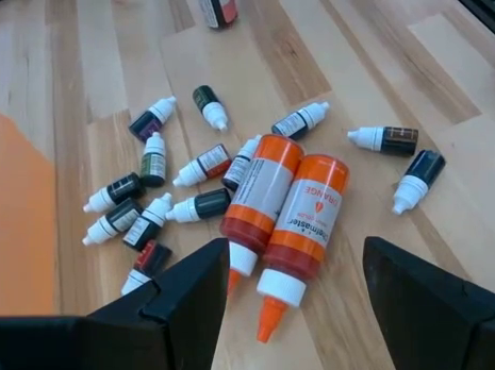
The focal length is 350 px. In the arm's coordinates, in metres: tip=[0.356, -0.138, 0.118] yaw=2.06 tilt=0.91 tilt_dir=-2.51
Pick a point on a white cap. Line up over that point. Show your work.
White cap: at (280, 286)
Where the gripper would land: (320, 326)
Offset right in the image ≈ -0.020 m
Offset up in the image ≈ 0.018 m
Image right, in the arm's axes = (cos(yaw), sin(yaw)) = (cos(2.06), sin(2.06)) = (-0.470, 0.883)
Image up, in the arm's axes = (-sin(yaw), cos(yaw)) = (-0.883, -0.470)
Move = offset right · image right + offset up · image up = -0.020 · (-0.470, 0.883) + 0.018 · (-0.883, -0.470) = (-0.006, -0.026) m
New position = tip + move = (0.356, -0.138) + (-0.006, -0.026) = (0.350, -0.164) m
Length of the move = √((-0.006)² + (-0.026)²) = 0.027 m
Already lined up (within 0.02 m)? 0.027 ≥ 0.02, so no
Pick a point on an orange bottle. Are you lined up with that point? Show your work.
Orange bottle: at (294, 251)
Where the gripper would land: (320, 326)
Offset right in the image ≈ -0.010 m
Offset up in the image ≈ 0.036 m
Image right, in the arm's axes = (cos(yaw), sin(yaw)) = (cos(2.06), sin(2.06)) = (-0.470, 0.883)
Image up, in the arm's axes = (-sin(yaw), cos(yaw)) = (-0.883, -0.470)
Move = offset right · image right + offset up · image up = -0.010 · (-0.470, 0.883) + 0.036 · (-0.883, -0.470) = (-0.027, -0.026) m
New position = tip + move = (0.356, -0.138) + (-0.027, -0.026) = (0.329, -0.164) m
Length of the move = √((-0.027)² + (-0.026)²) = 0.037 m
Lined up (within 0.02 m)? 0.037 ≥ 0.02, so no
